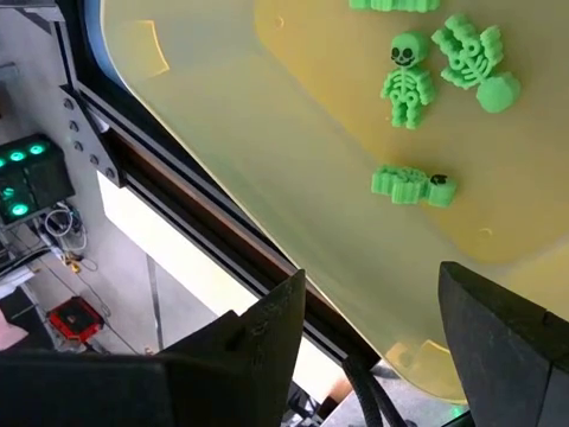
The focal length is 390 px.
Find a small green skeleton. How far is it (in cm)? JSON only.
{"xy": [409, 90], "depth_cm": 14.5}
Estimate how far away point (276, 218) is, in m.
0.150
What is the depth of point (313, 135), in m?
0.178
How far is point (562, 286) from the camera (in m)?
0.136
